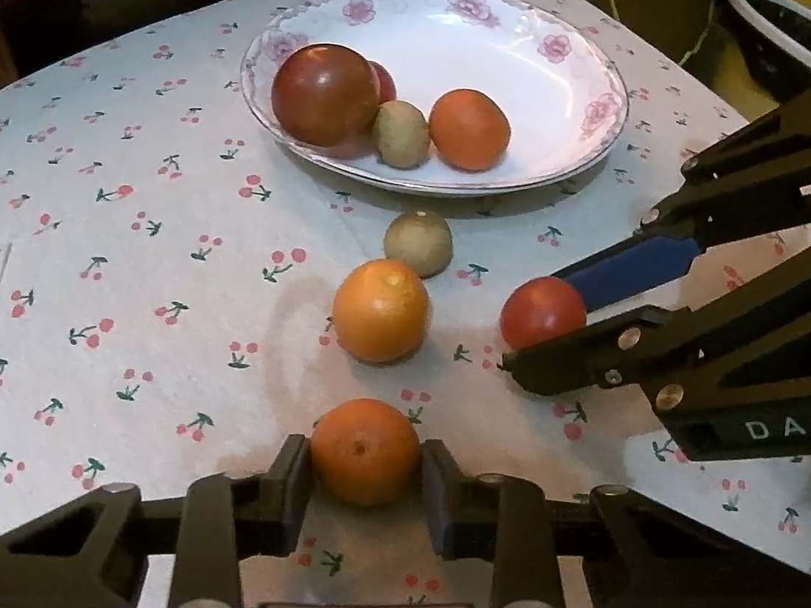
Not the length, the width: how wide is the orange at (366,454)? 3 cm
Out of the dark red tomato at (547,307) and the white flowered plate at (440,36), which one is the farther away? The white flowered plate
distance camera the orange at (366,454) 15 cm
